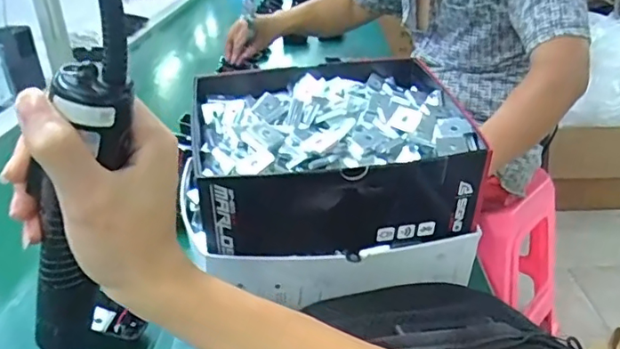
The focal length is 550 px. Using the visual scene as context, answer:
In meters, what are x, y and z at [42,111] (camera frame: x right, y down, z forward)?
(-0.123, -0.029, 0.261)

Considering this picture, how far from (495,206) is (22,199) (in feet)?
3.298

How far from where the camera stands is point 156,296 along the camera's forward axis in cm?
30.1

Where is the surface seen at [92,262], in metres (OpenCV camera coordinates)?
(-0.110, 0.044, 0.286)

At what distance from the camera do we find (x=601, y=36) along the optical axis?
199.7 cm

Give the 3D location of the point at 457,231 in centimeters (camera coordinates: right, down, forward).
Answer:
(13.1, 5.0, 48.4)

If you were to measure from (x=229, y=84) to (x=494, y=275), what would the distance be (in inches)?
35.47

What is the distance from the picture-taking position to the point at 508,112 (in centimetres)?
82.9

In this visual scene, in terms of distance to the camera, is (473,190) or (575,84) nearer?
(473,190)

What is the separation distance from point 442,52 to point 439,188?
702 mm

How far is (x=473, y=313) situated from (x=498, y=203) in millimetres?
786

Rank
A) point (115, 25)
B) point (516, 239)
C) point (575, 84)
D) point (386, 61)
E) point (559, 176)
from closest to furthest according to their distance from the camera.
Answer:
point (115, 25)
point (386, 61)
point (575, 84)
point (516, 239)
point (559, 176)

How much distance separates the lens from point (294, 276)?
1.495 ft

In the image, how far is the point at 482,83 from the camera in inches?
41.80

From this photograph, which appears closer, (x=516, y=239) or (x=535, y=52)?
(x=535, y=52)

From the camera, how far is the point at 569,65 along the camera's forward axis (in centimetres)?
80.3

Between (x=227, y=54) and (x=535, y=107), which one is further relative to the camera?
(x=227, y=54)

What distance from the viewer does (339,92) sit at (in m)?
0.533

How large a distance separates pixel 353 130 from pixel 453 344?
0.193 metres

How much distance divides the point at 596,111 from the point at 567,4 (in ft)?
4.147

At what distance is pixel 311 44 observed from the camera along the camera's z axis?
1505mm

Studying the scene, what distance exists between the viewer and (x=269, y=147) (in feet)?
1.490

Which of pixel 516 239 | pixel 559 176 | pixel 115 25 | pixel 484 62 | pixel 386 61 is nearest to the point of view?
pixel 115 25
